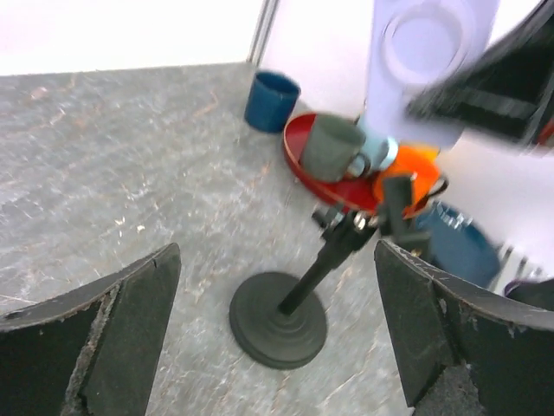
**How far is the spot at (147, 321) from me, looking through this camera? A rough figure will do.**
11 cm

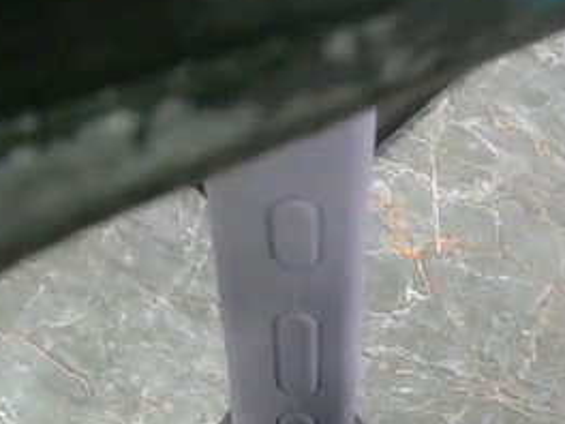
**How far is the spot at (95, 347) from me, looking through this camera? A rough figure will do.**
35 cm

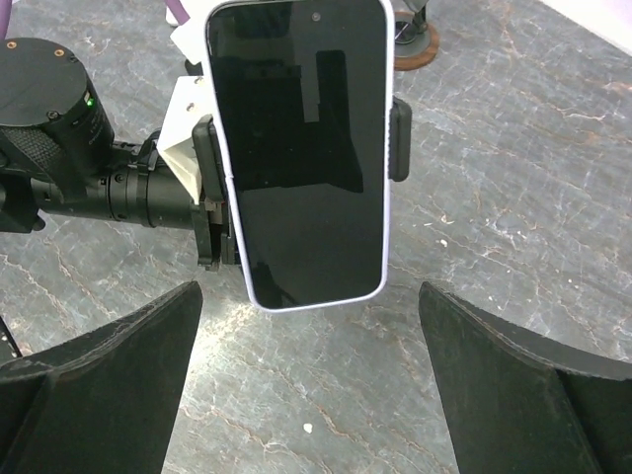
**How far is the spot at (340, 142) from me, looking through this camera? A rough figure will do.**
16 cm

